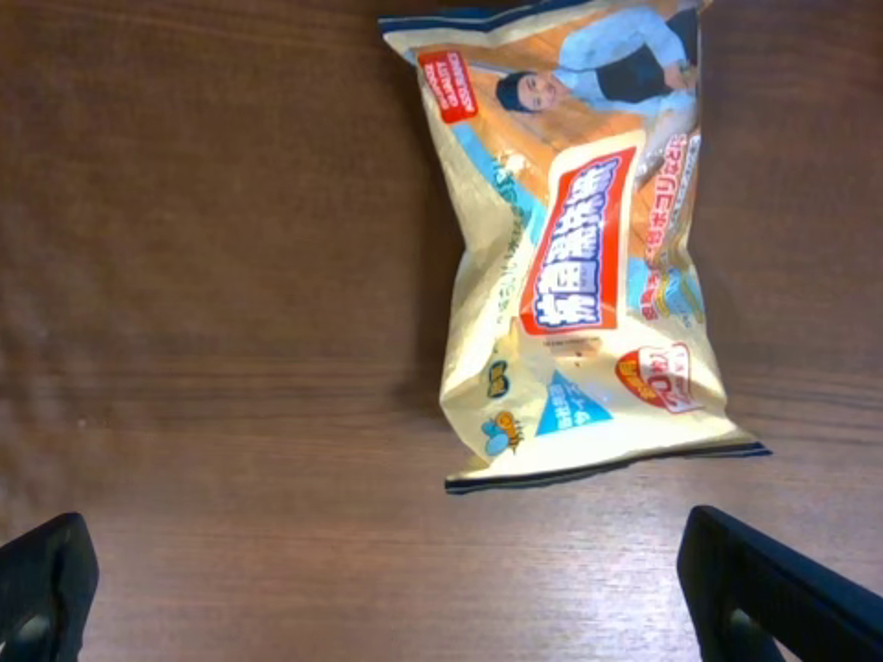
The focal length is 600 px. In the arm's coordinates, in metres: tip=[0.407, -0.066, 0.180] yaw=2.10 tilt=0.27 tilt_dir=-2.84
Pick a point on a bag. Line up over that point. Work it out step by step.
Bag: at (593, 241)
Going straight down, the gripper lands at: (367, 327)
Offset right in the image ≈ 0.094 m
Offset up in the image ≈ 0.042 m
Image right, in the arm's axes = (cos(yaw), sin(yaw)) = (cos(2.10), sin(2.10)) = (-0.505, 0.863)
Image up, in the arm's axes = (-sin(yaw), cos(yaw)) = (-0.863, -0.505)
Move = offset right × image right + offset up × image up = 0.094 × (-0.505, 0.863) + 0.042 × (-0.863, -0.505) = (-0.084, 0.060) m
Target = tip + move = (0.407, -0.066) + (-0.084, 0.060) = (0.323, -0.006) m
Length of the move = √((-0.084)² + 0.060²) = 0.103 m
Lined up already (within 0.02 m)? 0.103 ≥ 0.02, so no
